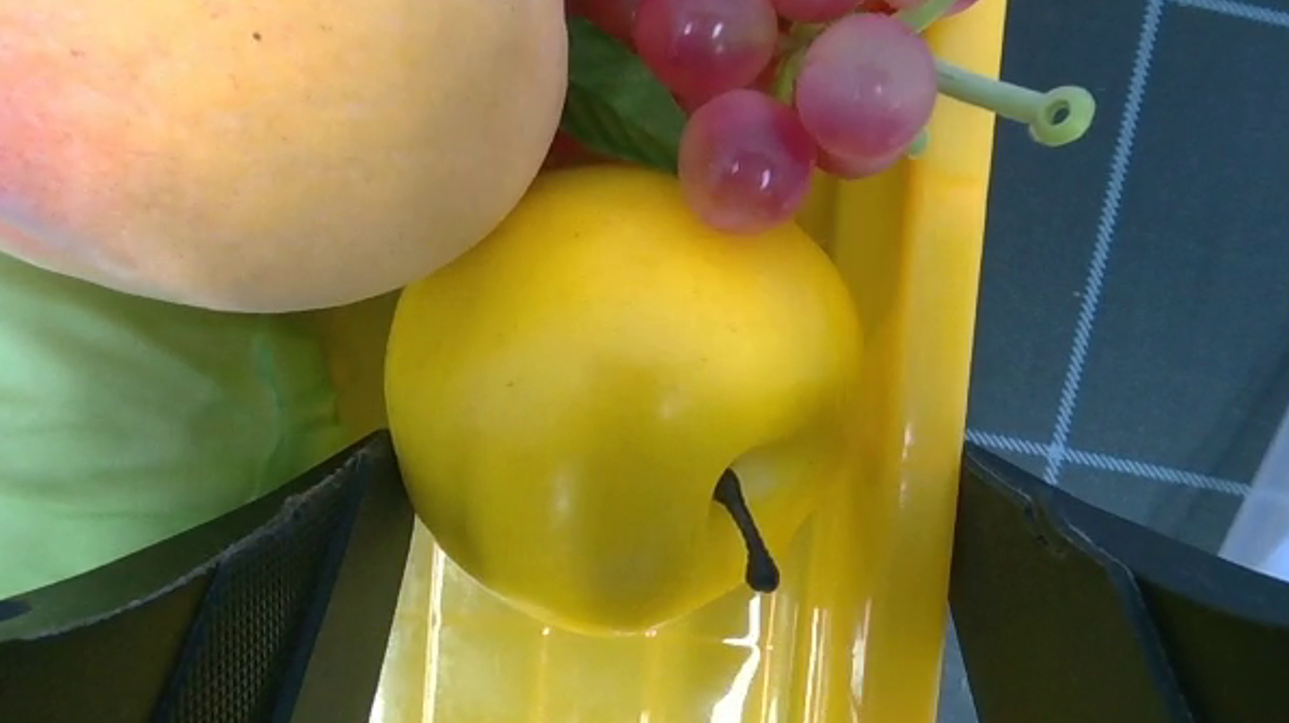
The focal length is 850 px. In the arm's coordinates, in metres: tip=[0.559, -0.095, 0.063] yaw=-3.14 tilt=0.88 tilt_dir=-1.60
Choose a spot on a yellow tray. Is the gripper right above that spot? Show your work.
Yellow tray: pixel (905, 370)
Spot straight below the gripper: (673, 458)
Gap right in the image ≈ 0.035 m
Gap up in the image ≈ 0.016 m
Image right, in the arm's axes = (cos(yaw), sin(yaw)) = (cos(-3.14), sin(-3.14)) = (-1.000, -0.002)
Image up, in the arm's axes = (-sin(yaw), cos(yaw)) = (0.002, -1.000)
Move = gap right * image right + gap up * image up = 0.035 * (-1.000, -0.002) + 0.016 * (0.002, -1.000) = (-0.035, -0.016) m
Target = tip + move = (0.559, -0.095) + (-0.035, -0.016) = (0.524, -0.111) m
Distance to move = sqrt((-0.035)^2 + (-0.016)^2) = 0.038 m
Lined up (within 0.02 m)? 0.038 >= 0.02, so no
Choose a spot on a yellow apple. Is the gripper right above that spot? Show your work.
Yellow apple: pixel (616, 396)
Spot straight below the gripper: (673, 458)
Gap right in the image ≈ -0.009 m
Gap up in the image ≈ 0.013 m
Image right, in the arm's axes = (cos(yaw), sin(yaw)) = (cos(-3.14), sin(-3.14)) = (-1.000, -0.002)
Image up, in the arm's axes = (-sin(yaw), cos(yaw)) = (0.002, -1.000)
Move = gap right * image right + gap up * image up = -0.009 * (-1.000, -0.002) + 0.013 * (0.002, -1.000) = (0.009, -0.013) m
Target = tip + move = (0.559, -0.095) + (0.009, -0.013) = (0.568, -0.108) m
Distance to move = sqrt(0.009^2 + (-0.013)^2) = 0.016 m
Lined up (within 0.02 m)? 0.016 < 0.02, so yes
